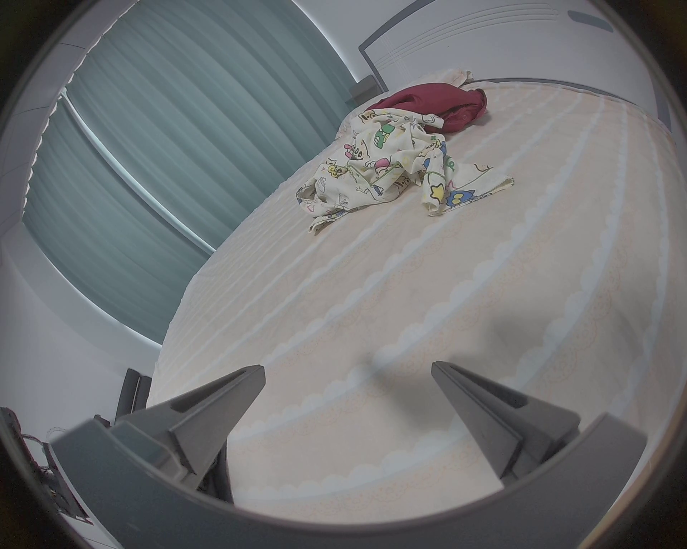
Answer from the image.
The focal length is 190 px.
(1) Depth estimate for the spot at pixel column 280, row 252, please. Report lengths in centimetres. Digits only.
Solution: 39.6
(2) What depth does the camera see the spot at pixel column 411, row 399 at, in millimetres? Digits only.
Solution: 117
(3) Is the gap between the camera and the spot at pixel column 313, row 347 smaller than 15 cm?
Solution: no
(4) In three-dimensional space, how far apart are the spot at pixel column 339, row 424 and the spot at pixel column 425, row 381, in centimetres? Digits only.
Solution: 8.2
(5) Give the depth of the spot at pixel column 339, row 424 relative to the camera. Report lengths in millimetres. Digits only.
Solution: 133
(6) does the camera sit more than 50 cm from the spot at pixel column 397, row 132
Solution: no
